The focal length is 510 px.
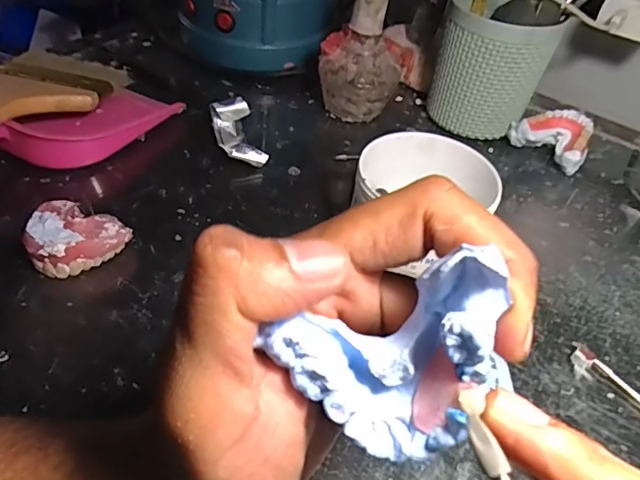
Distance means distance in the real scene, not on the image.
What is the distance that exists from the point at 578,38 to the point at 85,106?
0.483 m

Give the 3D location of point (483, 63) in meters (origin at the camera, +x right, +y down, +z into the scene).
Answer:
(0.135, -0.146, 0.432)

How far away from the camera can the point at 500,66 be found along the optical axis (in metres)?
0.431

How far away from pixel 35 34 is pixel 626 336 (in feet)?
2.786

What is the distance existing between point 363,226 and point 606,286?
0.305 m

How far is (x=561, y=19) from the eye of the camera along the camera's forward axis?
16.60 inches

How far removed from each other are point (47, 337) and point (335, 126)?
30.7 centimetres

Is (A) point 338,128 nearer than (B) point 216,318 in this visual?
No

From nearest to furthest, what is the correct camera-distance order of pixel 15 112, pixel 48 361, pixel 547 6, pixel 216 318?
1. pixel 216 318
2. pixel 48 361
3. pixel 15 112
4. pixel 547 6

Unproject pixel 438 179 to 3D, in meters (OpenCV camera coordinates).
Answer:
(0.031, -0.016, 0.136)

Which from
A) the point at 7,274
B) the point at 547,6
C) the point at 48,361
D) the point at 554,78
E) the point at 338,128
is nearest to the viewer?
the point at 48,361

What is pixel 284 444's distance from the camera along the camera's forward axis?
12.9 cm

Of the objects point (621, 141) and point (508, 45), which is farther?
point (621, 141)

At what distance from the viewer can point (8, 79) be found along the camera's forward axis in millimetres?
403

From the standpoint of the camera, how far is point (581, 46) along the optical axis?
1.786 ft

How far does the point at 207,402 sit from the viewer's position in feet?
0.371

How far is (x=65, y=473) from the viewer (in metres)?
0.155

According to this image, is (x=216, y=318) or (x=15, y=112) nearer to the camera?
(x=216, y=318)

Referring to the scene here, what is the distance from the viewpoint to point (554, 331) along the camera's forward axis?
0.339m

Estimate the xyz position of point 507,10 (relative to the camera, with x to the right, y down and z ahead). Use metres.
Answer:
(0.152, -0.186, 0.425)

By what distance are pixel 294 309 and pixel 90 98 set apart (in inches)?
14.62

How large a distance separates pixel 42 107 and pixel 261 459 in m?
0.366

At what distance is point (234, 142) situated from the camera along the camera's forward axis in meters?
0.437
